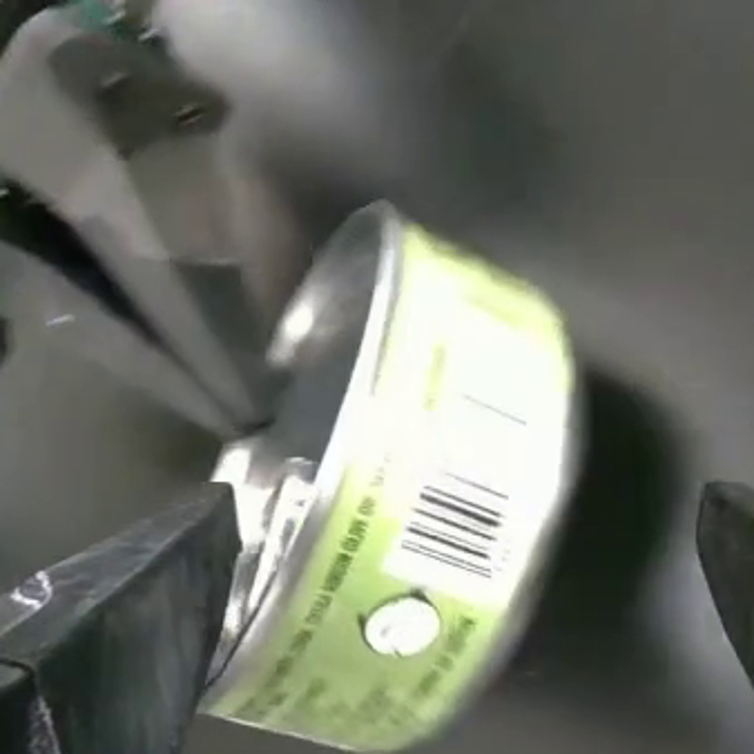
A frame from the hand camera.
[request] Is the green label at pixel [358, 681] on the left or right of the gripper as seen in the photo?
A. left
B. right
[reply] A. left
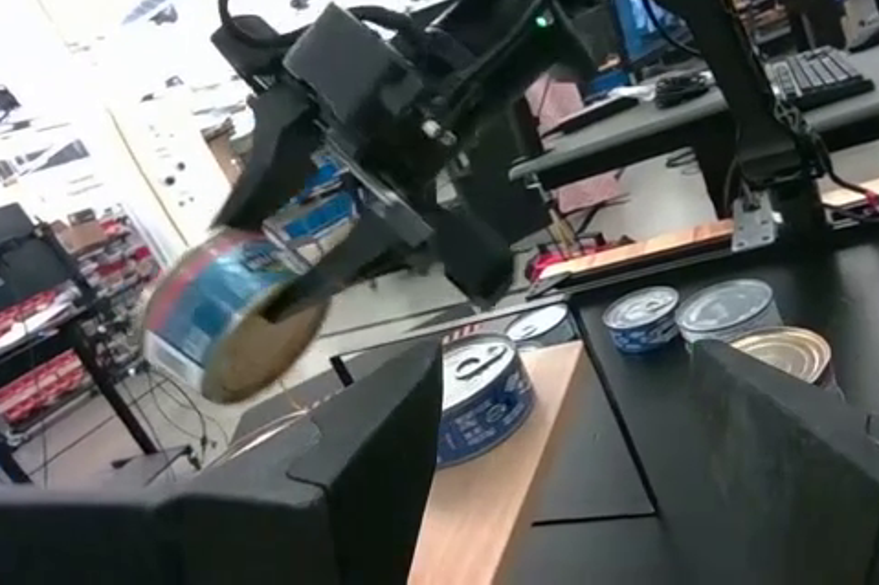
[request] Is the silver can at pixel [727, 310] on the left or right of the gripper as seen in the photo?
A. left
B. right
[reply] B. right
